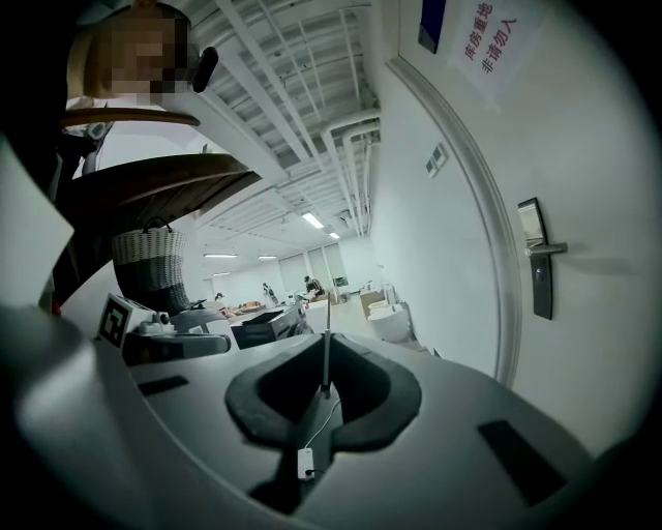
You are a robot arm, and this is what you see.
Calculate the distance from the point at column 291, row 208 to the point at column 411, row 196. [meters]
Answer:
2.31 metres.
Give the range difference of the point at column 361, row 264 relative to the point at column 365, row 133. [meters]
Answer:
3.19 metres.
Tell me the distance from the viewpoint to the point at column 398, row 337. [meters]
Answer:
2.31 metres.
